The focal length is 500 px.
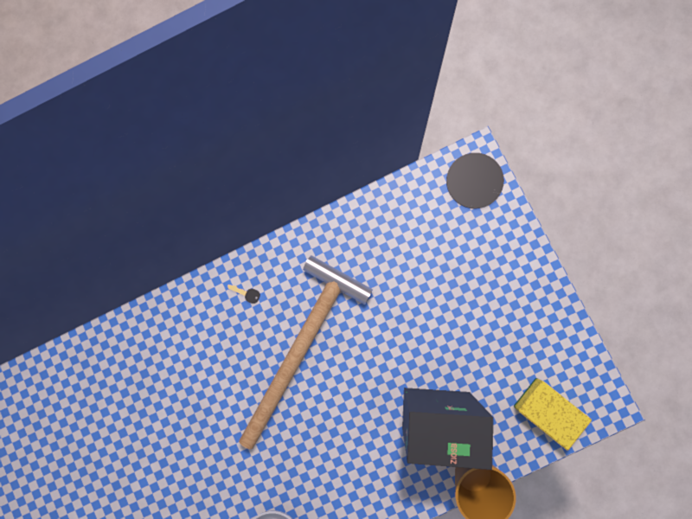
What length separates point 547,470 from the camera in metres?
1.457

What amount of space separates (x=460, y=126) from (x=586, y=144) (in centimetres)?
38.2

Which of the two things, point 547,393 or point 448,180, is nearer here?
point 547,393

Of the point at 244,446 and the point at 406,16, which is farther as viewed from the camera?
the point at 244,446

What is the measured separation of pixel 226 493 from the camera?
0.774m

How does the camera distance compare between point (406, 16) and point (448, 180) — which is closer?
point (406, 16)

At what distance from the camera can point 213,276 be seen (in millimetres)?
803

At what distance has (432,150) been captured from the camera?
1559mm

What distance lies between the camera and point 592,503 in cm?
144.0

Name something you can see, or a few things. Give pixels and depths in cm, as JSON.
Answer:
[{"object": "hammer", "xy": [303, 341], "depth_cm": 75.9}, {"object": "cup", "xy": [483, 493], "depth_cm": 73.1}, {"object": "box", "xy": [446, 429], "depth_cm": 59.5}, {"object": "key", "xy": [247, 294], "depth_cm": 79.3}]

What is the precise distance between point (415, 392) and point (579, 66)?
1.295 metres

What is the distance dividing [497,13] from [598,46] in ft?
1.065

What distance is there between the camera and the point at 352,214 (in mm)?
795

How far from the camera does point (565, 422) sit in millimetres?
713

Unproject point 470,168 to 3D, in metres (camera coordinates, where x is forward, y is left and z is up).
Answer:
(0.783, -0.195, 0.143)

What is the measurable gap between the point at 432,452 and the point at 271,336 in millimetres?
314

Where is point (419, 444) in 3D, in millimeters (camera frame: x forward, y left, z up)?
(596, -88, -221)

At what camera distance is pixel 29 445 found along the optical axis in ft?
2.636
